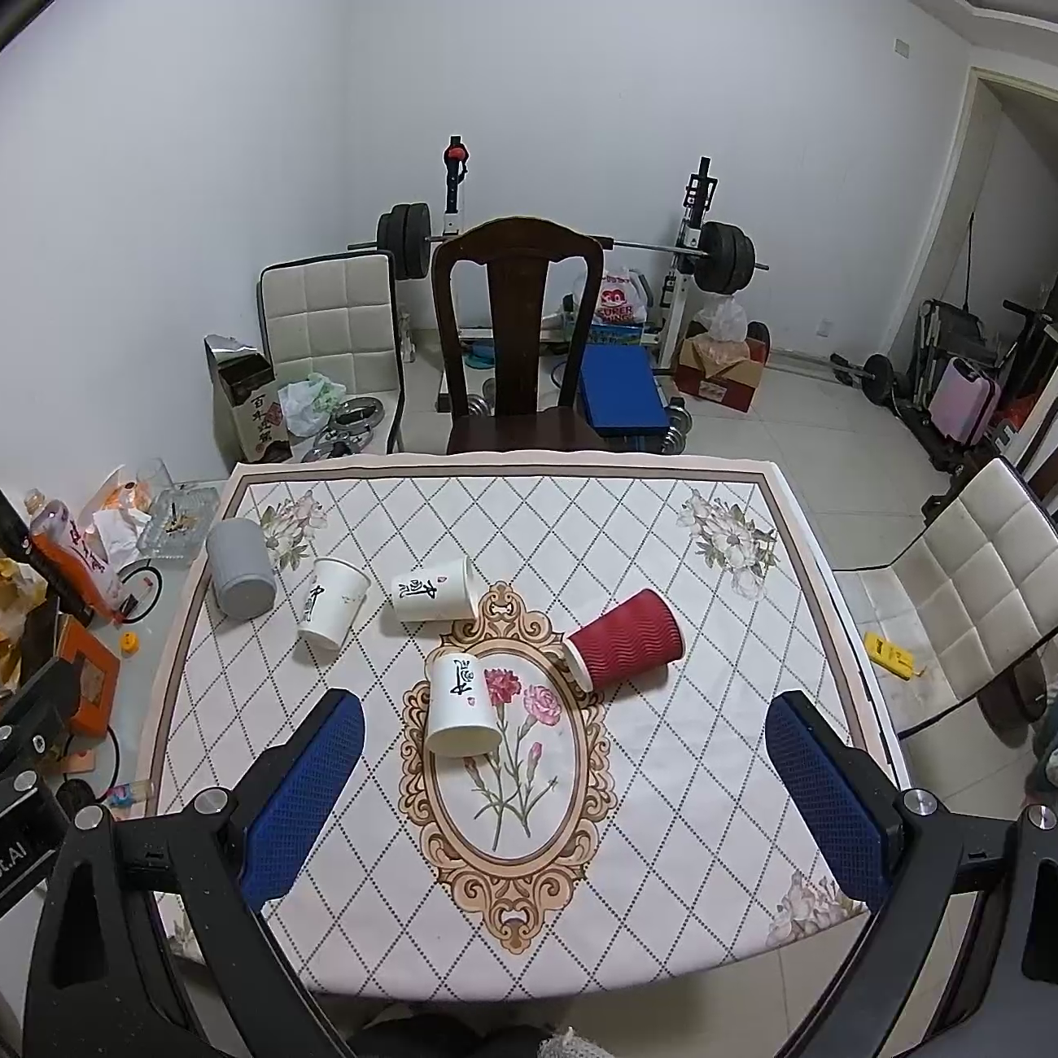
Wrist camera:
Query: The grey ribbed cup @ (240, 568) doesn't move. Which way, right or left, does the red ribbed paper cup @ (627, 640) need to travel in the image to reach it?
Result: Left.
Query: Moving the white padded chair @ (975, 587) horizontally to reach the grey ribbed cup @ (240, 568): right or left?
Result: Left.
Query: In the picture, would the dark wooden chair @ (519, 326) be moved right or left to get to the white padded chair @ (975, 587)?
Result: Right.
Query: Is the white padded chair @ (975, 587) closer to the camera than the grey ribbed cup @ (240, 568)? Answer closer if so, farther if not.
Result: Farther.
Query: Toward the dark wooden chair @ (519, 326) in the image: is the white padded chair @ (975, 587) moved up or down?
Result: Up.
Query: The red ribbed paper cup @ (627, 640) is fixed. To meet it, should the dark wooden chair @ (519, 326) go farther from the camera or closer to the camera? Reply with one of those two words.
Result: Closer.
